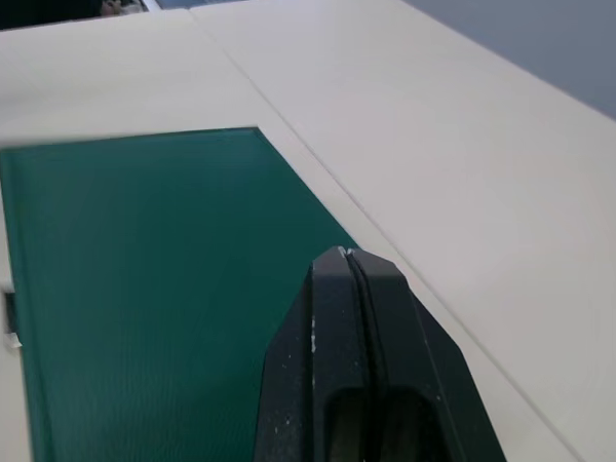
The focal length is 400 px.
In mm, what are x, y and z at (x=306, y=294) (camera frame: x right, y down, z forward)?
(0, 12, 74)

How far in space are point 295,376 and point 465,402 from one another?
26 mm

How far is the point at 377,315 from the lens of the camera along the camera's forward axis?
0.066 metres

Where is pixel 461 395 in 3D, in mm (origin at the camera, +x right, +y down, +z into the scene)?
(24, 25, 61)

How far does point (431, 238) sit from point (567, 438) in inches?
6.34

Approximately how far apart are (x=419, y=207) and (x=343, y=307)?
303 mm

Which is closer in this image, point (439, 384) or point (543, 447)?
point (439, 384)

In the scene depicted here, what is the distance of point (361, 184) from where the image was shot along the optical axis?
14.38 inches

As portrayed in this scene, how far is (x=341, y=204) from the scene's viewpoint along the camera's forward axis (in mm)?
339

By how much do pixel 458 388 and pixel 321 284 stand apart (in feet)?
0.091

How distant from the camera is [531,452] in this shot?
237 mm

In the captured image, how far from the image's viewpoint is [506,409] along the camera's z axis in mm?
252

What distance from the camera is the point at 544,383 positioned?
263 millimetres

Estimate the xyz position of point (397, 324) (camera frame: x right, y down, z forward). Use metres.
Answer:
(0.015, 0.015, 0.065)

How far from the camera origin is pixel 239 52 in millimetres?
558

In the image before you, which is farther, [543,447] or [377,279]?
[543,447]

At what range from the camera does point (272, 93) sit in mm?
482

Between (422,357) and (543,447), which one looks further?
(543,447)

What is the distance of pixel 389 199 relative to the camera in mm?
356

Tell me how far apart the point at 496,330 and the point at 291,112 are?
0.303m

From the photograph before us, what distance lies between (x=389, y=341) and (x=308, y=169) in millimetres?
313
